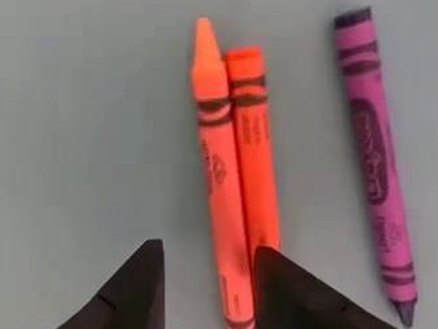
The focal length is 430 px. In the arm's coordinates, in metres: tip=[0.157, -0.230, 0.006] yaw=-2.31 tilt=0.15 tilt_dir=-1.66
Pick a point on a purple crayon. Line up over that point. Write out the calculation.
Purple crayon: pixel (376, 157)
Where the gripper would land: (207, 251)
Error right in the image ≈ 0.039 m
Error up in the image ≈ 0.026 m
Image right, in the arm's axes = (cos(yaw), sin(yaw)) = (cos(-2.31), sin(-2.31)) = (-0.674, -0.739)
Image up, in the arm's axes = (-sin(yaw), cos(yaw)) = (0.739, -0.674)
Move = error right × image right + error up × image up = 0.039 × (-0.674, -0.739) + 0.026 × (0.739, -0.674) = (-0.007, -0.046) m
Goal = tip + move = (0.157, -0.230) + (-0.007, -0.046) = (0.150, -0.276) m
Distance to move = √((-0.007)² + (-0.046)²) = 0.047 m
Lined up before moving (within 0.02 m)? 0.047 ≥ 0.02, so no
